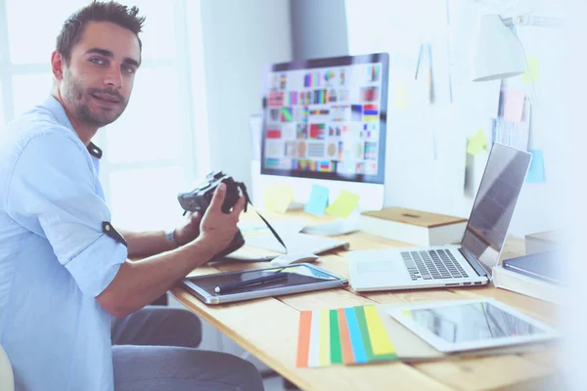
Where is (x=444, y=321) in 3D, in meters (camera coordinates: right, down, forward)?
(0.24, 0.20, 1.02)

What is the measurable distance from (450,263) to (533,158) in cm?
45

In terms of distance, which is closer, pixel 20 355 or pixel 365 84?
pixel 20 355

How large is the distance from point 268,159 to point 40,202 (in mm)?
944

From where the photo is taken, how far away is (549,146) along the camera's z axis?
63.3 inches

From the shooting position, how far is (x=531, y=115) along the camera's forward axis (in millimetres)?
1645

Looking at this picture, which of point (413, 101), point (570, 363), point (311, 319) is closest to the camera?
point (570, 363)

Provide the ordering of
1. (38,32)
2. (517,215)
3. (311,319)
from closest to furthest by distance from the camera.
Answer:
(311,319), (517,215), (38,32)

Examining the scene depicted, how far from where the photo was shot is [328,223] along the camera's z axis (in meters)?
1.95

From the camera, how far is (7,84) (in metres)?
2.42

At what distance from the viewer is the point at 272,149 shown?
204 centimetres

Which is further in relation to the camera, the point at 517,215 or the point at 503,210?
the point at 517,215

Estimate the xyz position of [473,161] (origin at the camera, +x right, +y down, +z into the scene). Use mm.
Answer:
(511, -96, 1854)

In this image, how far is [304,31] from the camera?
2.68 m

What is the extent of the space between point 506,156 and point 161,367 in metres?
0.86

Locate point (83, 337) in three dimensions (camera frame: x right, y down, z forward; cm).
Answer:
(-42, 28, 129)

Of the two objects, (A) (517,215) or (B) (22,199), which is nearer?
(B) (22,199)

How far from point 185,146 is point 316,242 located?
1.23 meters

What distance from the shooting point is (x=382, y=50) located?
220 centimetres

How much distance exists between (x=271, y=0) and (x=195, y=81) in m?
0.46

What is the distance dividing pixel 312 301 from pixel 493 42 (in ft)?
2.18

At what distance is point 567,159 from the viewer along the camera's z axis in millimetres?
505

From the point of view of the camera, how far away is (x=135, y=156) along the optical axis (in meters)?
2.72
